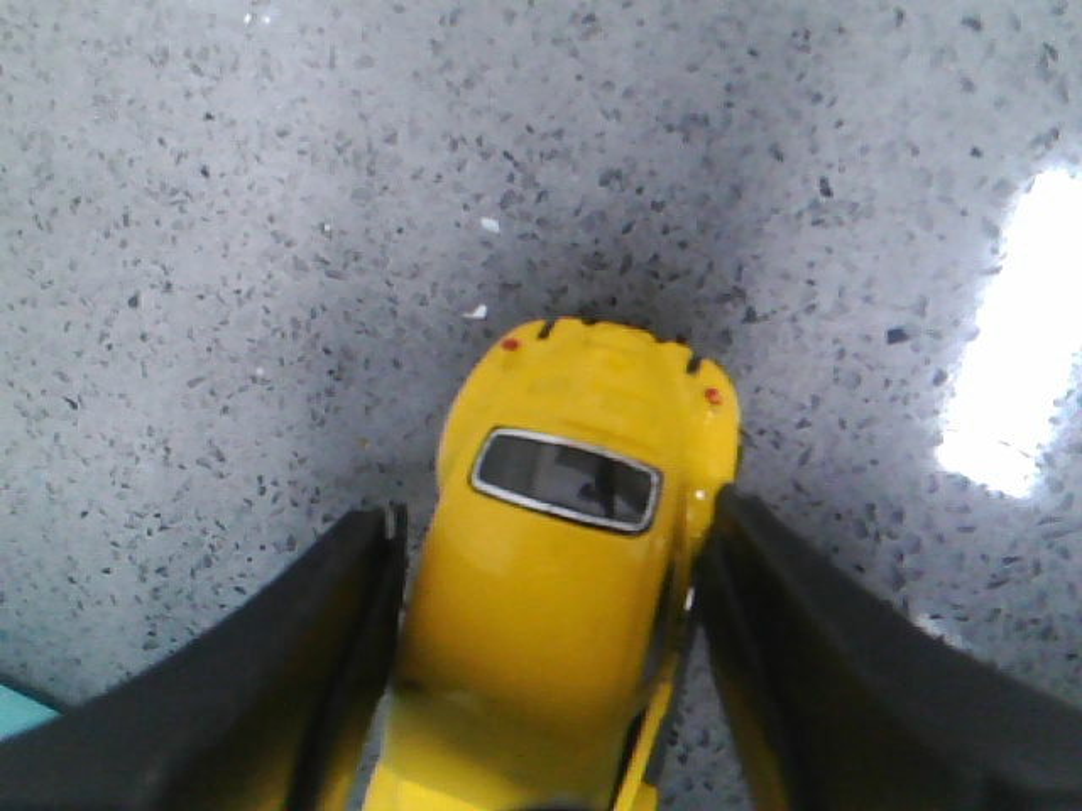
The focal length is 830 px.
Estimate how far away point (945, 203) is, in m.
0.128
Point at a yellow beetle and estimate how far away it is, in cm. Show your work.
Location: (587, 446)
Edge pixels: (423, 552), (687, 608)
Apparent size = sqrt((687 - 423)**2 + (608 - 552)**2) = 270 px
Real size ~ 3.8 cm
Distance from the camera = focal length * real size / apparent size = 830 * 3.8 / 270 = 11.7 cm
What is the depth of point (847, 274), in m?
0.133
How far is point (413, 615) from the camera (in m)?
0.108
